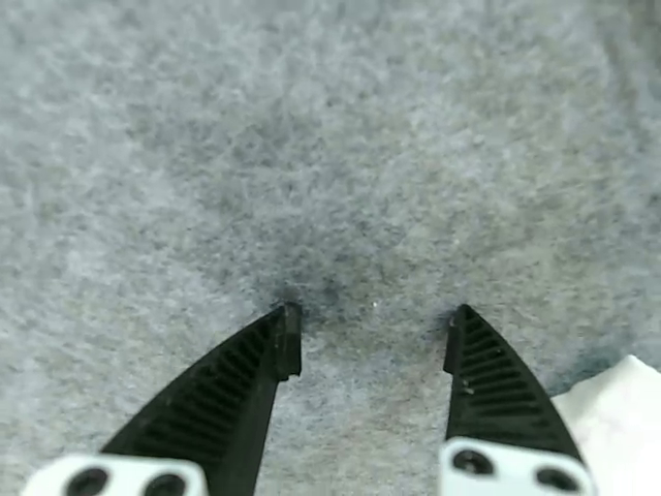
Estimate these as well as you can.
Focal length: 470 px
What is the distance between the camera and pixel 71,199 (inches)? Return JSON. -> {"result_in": 3.6}
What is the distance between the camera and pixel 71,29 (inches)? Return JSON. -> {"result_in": 2.8}
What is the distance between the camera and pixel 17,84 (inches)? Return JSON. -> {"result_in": 3.0}
